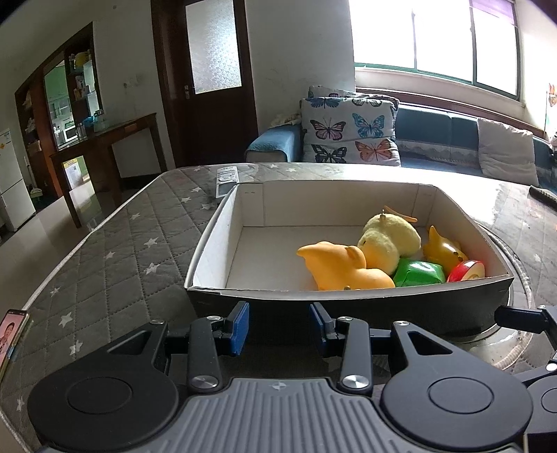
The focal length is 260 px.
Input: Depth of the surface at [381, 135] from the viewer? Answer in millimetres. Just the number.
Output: 1458
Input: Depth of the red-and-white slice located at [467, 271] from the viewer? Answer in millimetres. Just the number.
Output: 190
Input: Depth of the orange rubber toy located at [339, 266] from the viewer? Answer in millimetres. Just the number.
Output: 226
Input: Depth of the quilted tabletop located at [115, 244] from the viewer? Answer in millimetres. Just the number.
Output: 384
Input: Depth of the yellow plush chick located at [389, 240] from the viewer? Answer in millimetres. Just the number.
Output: 249
